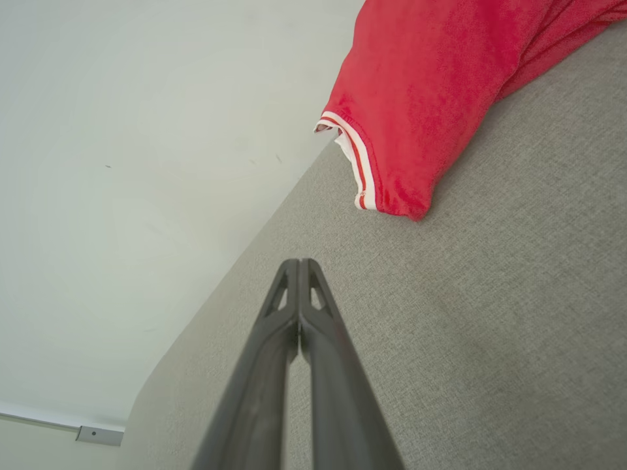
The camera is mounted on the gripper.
Along the camera's viewing axis, the point at column 510, row 67 is 8 in out.
The garment @ column 434, row 97 appears at a camera distance of 8 in.
The photo places the point at column 539, row 206 at a depth of 6 in.
The estimated depth of the point at column 25, row 105 from the camera is 19 in.
The 3D distance between the garment @ column 434, row 97 and the point at column 238, row 391 comes to 8 in.
The distance from the point at column 539, row 206 to the point at column 510, row 67 is 4 in.
Looking through the camera, the point at column 420, row 372 is about 7 in away.
